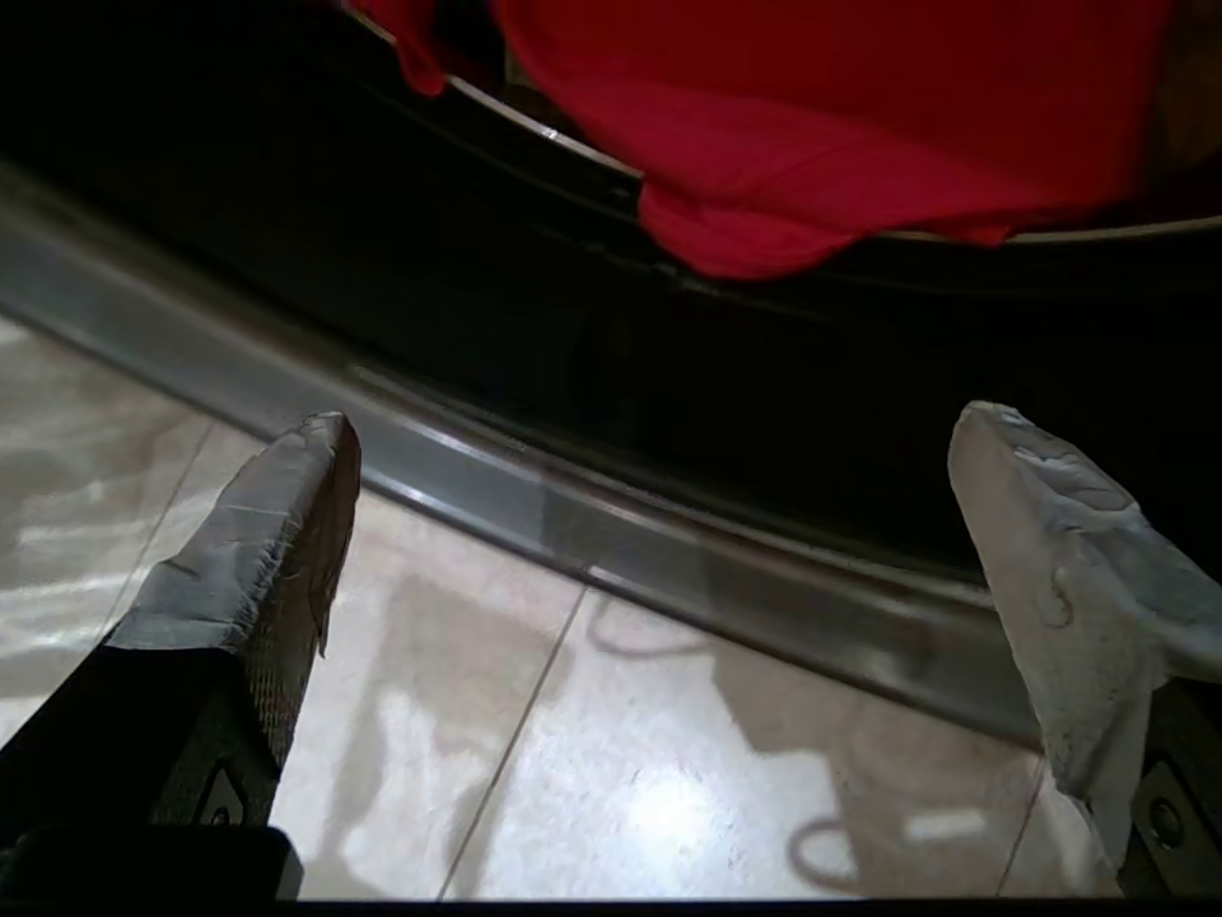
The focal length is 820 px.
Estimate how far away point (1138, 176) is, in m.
0.202
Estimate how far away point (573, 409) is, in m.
0.253
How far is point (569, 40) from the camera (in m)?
0.231
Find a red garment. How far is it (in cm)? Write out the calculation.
Position in the image: (820, 122)
Edge pixels: (589, 138), (1142, 138)
Size in pixels = 1142 - 589 = 553 px
Physical size ~ 14.2 cm
Distance from the camera = focal length * physical size / size in pixels = 820 * 14.2 / 553 = 21.1 cm
